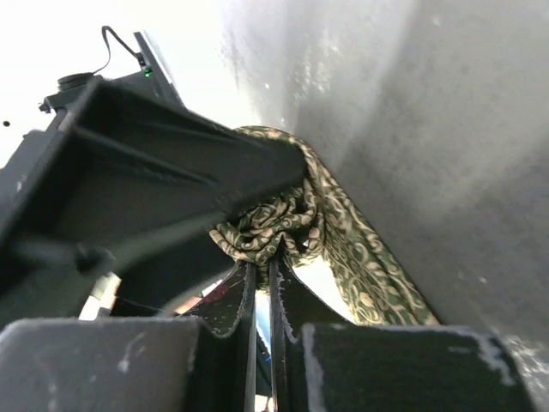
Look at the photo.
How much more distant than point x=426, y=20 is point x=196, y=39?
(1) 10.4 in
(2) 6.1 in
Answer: (2)
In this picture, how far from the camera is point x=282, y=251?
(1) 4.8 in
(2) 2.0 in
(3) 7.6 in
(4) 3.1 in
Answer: (1)
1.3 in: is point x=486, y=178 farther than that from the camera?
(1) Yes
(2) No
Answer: (1)
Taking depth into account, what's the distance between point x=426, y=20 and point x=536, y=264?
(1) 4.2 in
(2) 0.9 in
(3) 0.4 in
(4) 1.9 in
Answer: (4)
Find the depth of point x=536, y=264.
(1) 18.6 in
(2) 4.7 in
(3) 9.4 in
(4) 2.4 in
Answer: (4)
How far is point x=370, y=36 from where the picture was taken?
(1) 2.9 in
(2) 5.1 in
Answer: (1)
